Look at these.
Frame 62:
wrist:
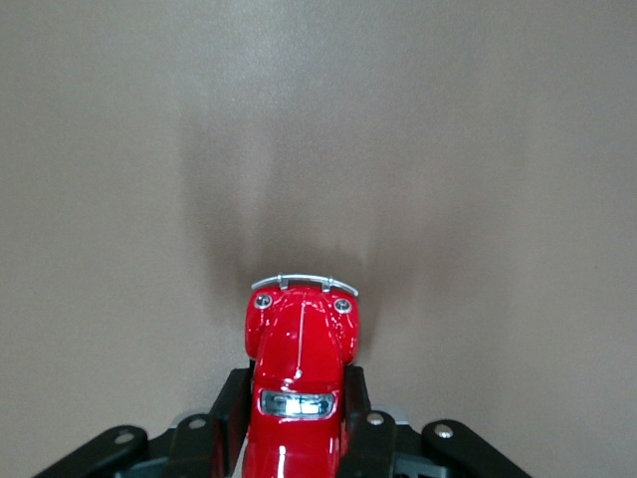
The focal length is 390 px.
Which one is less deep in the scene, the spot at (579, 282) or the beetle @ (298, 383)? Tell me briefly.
The beetle @ (298, 383) is the nearer one.
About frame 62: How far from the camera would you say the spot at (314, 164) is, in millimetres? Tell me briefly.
Around 153 millimeters.
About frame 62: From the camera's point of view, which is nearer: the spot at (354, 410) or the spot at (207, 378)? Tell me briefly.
The spot at (354, 410) is the nearer one.
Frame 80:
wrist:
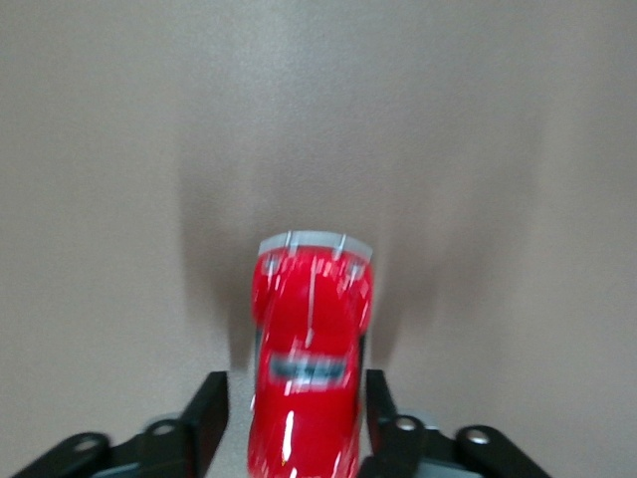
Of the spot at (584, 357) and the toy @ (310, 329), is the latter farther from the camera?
no
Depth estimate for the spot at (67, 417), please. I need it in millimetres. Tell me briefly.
162 millimeters, roughly.
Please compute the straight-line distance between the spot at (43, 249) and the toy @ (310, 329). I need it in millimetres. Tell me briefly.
Close to 112 millimeters.
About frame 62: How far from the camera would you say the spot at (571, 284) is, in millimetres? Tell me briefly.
164 millimeters, roughly.
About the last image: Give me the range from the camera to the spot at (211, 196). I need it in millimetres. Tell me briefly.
That's 149 millimeters.
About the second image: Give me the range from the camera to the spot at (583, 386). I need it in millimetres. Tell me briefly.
I'd say 164 millimeters.
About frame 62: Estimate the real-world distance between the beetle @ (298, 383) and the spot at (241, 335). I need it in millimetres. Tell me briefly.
Best guess: 44 millimeters.
